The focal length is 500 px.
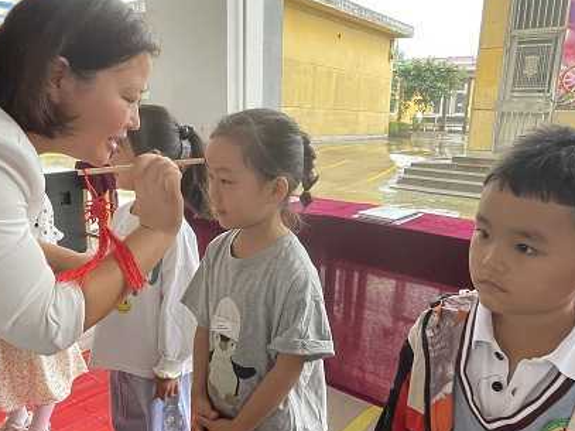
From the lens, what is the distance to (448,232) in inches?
67.0

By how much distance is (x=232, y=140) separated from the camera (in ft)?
3.54

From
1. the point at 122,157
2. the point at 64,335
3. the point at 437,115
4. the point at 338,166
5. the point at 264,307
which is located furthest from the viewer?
the point at 338,166

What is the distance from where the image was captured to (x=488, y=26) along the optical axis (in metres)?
1.61

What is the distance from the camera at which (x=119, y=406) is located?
1467 millimetres

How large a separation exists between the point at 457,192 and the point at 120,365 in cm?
130

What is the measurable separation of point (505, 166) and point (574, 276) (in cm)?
19

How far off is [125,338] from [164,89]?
125cm

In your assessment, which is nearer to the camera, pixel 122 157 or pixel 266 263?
pixel 266 263

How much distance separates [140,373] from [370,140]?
1381mm

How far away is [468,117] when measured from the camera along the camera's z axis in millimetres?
1685

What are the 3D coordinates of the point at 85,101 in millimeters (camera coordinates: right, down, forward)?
(-327, -184, 817)

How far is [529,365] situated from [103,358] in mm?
1150

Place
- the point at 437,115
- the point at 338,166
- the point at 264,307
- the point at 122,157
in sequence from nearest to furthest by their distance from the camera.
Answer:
the point at 264,307 → the point at 122,157 → the point at 437,115 → the point at 338,166

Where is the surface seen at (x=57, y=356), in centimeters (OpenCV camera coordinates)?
(-80, 49, 171)

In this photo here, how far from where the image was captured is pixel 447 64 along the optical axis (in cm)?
177

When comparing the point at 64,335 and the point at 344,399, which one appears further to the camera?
the point at 344,399

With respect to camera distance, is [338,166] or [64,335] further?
[338,166]

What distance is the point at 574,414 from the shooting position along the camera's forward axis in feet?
2.25

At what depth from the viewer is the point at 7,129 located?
2.38 ft

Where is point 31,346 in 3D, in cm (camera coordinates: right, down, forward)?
(-39, 20, 75)

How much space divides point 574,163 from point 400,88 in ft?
4.37

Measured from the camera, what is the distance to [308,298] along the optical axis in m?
1.00
